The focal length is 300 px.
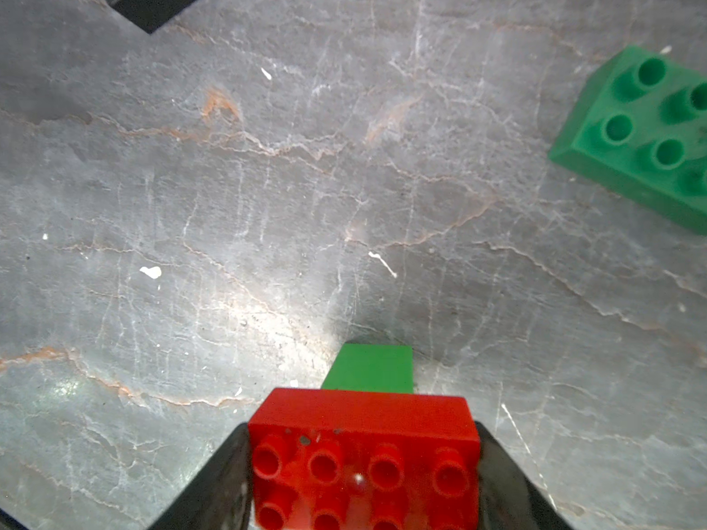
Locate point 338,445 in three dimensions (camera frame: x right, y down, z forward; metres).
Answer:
(-0.004, 0.046, 0.082)

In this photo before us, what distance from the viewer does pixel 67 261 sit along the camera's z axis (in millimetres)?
162

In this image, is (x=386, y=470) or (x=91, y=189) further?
(x=91, y=189)

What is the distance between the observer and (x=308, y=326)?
0.142 metres

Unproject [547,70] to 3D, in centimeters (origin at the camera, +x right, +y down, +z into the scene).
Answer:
(7.3, -6.8, 11.2)

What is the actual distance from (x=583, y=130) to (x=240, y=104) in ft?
0.437

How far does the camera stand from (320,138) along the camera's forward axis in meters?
0.131

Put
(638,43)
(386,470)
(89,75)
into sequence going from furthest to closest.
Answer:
1. (89,75)
2. (638,43)
3. (386,470)

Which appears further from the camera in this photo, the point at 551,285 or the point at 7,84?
the point at 7,84

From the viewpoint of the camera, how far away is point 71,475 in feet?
0.595

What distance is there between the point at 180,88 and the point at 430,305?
0.145m

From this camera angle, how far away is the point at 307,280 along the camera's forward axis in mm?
140

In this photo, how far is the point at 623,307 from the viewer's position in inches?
4.62

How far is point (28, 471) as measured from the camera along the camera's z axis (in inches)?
7.37

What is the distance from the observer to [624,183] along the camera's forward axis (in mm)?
102

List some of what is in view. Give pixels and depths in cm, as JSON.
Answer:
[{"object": "red brick", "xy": [364, 417], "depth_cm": 8.6}, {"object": "green brick", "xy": [373, 368], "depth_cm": 11.8}]

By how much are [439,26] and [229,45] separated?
89mm

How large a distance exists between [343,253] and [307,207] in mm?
25
